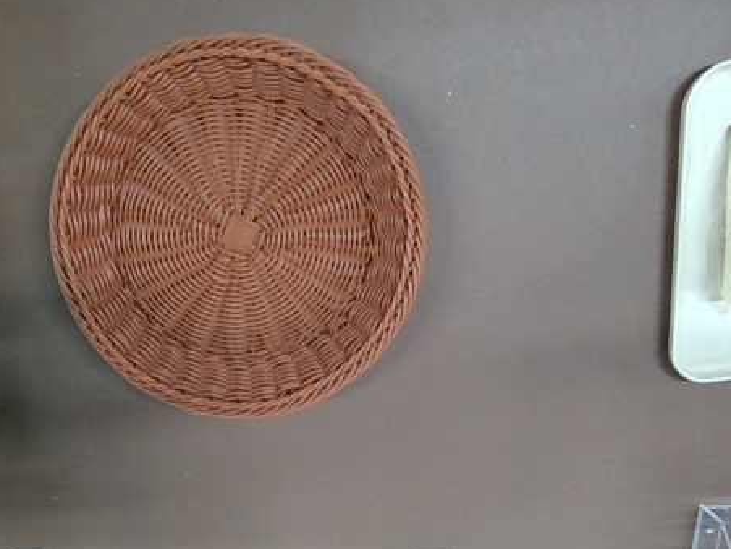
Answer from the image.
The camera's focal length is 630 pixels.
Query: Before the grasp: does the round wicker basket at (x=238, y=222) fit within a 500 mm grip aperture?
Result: Yes.
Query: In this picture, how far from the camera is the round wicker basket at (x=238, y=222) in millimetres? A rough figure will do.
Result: Approx. 520 mm.
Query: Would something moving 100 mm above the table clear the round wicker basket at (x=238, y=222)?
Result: Yes.
